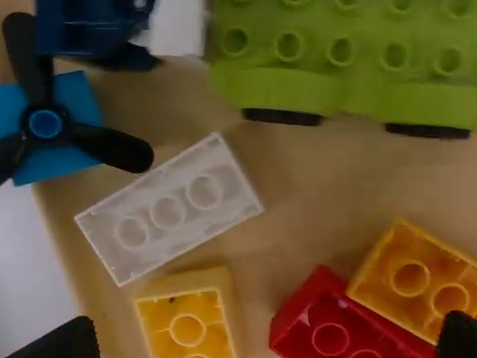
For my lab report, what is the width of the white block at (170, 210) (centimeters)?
About 3.3 centimeters across.
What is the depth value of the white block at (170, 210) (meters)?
About 0.146 meters.
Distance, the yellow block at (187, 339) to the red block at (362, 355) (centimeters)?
Close to 6.6 centimeters.
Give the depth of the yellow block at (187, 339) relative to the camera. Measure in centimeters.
The camera is 14.3 centimeters from the yellow block at (187, 339).
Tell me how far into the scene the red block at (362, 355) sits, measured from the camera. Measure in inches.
It's about 5.4 inches away.
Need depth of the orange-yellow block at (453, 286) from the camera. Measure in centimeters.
Maybe 13.3 centimeters.
